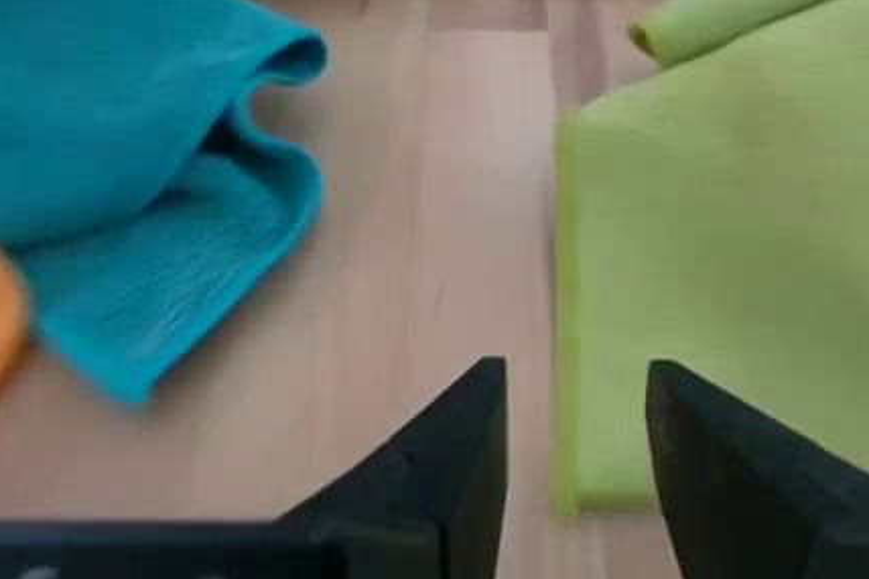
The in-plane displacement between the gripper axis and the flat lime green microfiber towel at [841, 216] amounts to 7 centimeters right and 2 centimeters up.
